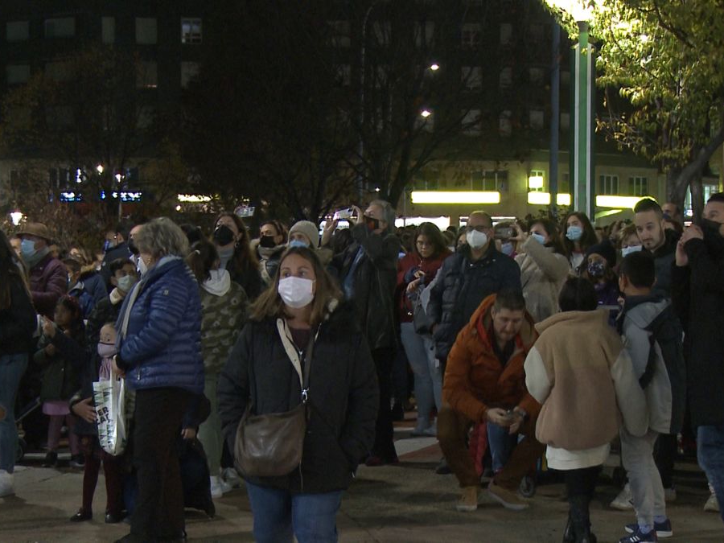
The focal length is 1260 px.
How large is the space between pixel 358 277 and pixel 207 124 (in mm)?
30130

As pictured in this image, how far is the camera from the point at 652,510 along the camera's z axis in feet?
25.3

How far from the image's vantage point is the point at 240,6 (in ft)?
119

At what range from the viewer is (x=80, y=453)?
35.8 ft

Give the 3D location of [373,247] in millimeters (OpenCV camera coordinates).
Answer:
(100, -206, 10718)

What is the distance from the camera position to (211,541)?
8.17 metres

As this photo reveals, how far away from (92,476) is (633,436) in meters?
3.71

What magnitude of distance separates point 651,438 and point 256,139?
30.2 m

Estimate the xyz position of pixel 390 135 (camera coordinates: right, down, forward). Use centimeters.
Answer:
(75, -356, 3296)

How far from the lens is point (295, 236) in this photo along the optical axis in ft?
34.3

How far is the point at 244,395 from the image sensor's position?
5.95m

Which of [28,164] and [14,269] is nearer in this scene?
[14,269]

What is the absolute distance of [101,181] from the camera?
54.2 metres

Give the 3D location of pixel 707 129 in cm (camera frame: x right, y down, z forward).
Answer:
(558, -229, 2024)

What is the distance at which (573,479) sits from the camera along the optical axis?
7536mm

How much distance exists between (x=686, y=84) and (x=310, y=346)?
1365cm

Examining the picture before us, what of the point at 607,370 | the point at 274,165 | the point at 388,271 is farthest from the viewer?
the point at 274,165

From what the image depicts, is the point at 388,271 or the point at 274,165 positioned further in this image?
the point at 274,165

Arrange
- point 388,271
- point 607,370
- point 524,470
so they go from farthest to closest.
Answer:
1. point 388,271
2. point 524,470
3. point 607,370

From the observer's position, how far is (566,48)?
43.5 meters

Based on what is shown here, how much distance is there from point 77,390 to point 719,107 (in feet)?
40.4

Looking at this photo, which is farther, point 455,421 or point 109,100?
point 109,100

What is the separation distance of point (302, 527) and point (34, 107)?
5199 cm
